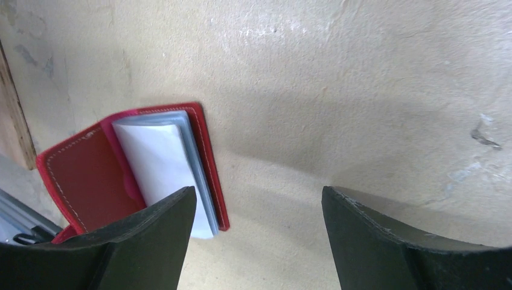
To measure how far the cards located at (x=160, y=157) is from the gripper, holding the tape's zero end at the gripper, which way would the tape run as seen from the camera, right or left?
Left
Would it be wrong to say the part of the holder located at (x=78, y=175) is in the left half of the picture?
No
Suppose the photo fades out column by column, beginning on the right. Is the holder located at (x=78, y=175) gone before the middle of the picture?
No
